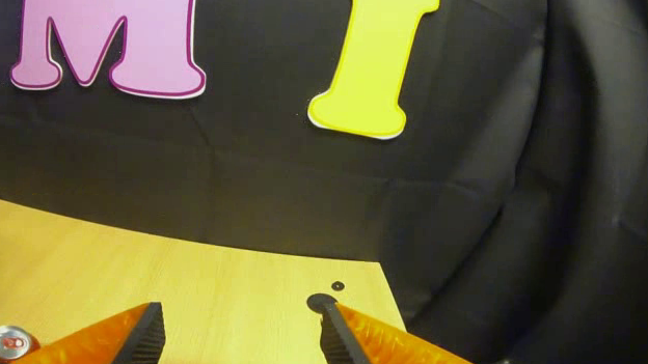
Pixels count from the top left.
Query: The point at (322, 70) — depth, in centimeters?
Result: Roughly 46.0 cm from the viewpoint.
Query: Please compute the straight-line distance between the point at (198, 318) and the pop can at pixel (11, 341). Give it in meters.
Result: ~0.281 m
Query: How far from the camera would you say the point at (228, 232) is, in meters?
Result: 0.600 m or so.
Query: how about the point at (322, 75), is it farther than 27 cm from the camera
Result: yes
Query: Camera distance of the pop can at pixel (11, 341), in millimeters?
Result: About 179 mm from the camera.
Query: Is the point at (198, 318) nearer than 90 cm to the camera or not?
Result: yes
